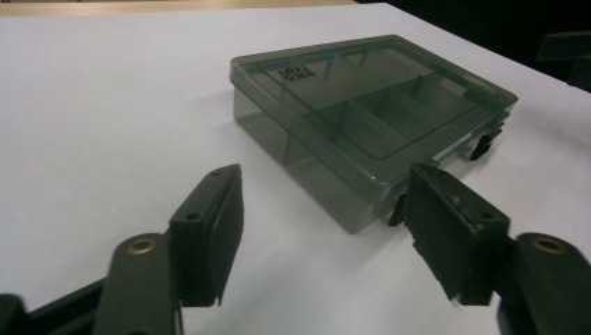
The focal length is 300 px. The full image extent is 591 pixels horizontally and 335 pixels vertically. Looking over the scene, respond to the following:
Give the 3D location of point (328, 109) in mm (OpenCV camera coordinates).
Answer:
(20, -34, 181)

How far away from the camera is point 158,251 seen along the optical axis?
0.064 m

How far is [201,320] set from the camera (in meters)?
0.124

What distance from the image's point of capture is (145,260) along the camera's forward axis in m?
0.061

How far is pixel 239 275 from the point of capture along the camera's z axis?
14.1 cm

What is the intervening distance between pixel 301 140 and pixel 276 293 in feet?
0.263

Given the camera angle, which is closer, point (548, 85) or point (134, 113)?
point (134, 113)

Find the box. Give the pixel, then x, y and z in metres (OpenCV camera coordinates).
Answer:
(370, 119), at (0.046, -0.029, 0.185)

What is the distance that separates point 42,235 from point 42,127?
84 mm

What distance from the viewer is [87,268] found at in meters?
0.130

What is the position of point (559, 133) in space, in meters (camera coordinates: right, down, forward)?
(0.286, -0.036, 0.322)

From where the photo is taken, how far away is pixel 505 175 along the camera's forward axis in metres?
0.245

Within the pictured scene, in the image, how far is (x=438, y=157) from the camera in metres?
0.174

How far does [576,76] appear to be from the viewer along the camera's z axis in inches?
9.40

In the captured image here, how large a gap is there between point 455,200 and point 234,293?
0.102 m

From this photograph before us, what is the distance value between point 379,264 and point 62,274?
148 mm

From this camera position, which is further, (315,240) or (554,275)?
(315,240)

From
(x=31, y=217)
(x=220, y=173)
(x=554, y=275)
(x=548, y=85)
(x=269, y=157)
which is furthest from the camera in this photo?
(x=548, y=85)
